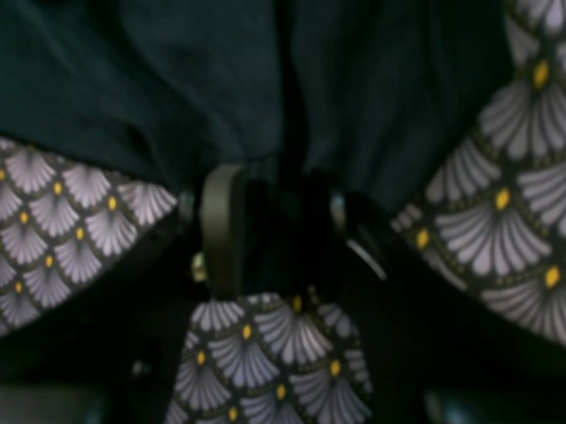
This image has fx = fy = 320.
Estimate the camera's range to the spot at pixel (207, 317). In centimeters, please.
I'd estimate 14.4 centimeters.
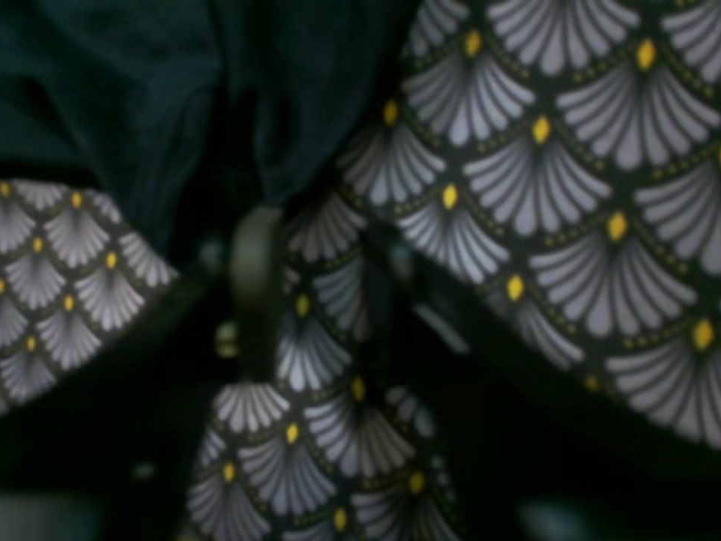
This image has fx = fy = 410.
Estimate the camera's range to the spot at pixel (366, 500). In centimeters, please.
I'd estimate 11.6 centimeters.
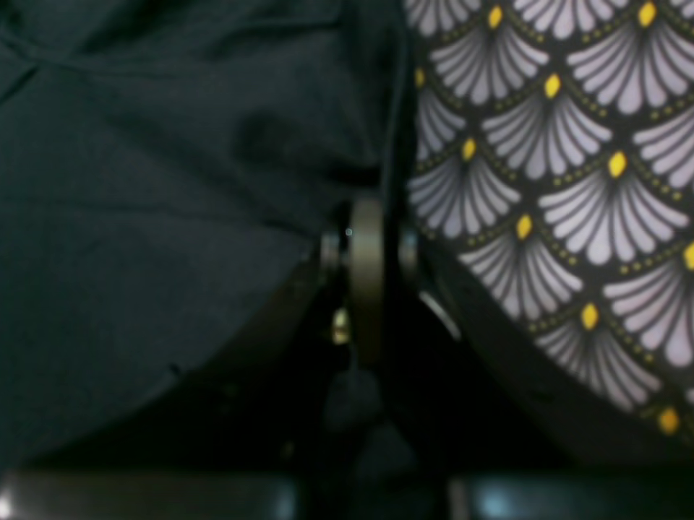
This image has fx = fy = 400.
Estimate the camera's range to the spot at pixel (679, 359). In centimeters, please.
I'd estimate 8.2 centimeters.
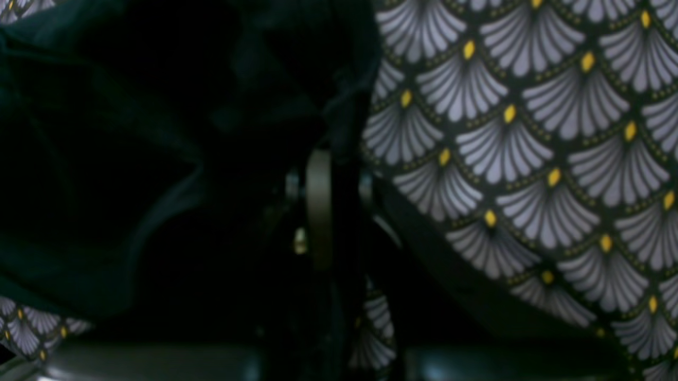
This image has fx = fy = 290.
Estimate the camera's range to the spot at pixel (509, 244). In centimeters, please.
I'd estimate 10.1 centimeters.
